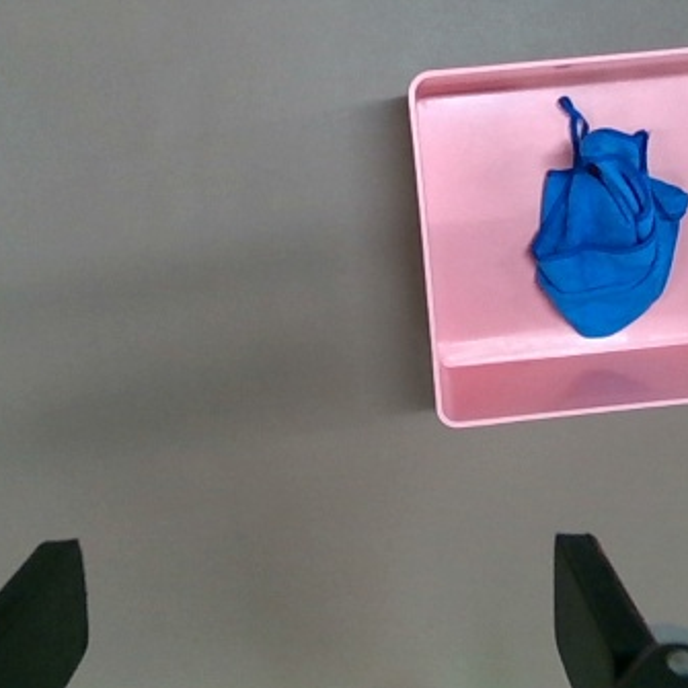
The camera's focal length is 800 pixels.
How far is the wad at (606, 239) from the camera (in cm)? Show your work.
Real span ≈ 16.1 cm
Edges: (587, 337), (628, 132)
Span in pixels = √((628 - 587)² + (337 - 132)²) = 209 px
Distance from the camera = focal length × real span / span in pixels = 800 × 16.1 / 209 = 61.6 cm
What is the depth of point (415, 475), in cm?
66.2
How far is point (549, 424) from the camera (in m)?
0.654
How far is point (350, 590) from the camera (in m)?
0.681
